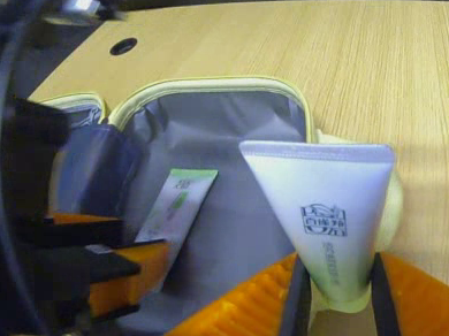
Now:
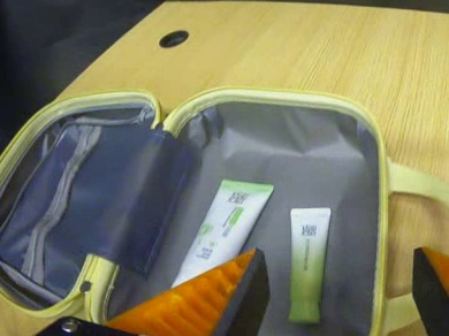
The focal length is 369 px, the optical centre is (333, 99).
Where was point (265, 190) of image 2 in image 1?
[209, 175]
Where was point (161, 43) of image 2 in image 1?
[112, 51]
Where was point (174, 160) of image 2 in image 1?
[120, 153]
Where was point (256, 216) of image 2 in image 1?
[200, 200]
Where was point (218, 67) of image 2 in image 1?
[164, 67]
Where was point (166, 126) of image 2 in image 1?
[111, 120]
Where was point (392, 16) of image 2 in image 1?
[329, 7]
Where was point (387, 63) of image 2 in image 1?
[324, 50]
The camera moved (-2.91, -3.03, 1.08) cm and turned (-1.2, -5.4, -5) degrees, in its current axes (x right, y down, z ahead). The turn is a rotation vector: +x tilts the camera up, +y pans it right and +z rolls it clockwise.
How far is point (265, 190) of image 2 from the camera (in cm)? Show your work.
In image 1: (209, 175)
Lens distortion: too large to triangulate
Depth ≈ 32.5 cm
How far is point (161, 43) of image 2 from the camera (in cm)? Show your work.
In image 1: (112, 51)
Lens distortion: too large to triangulate
Depth ≈ 57.0 cm
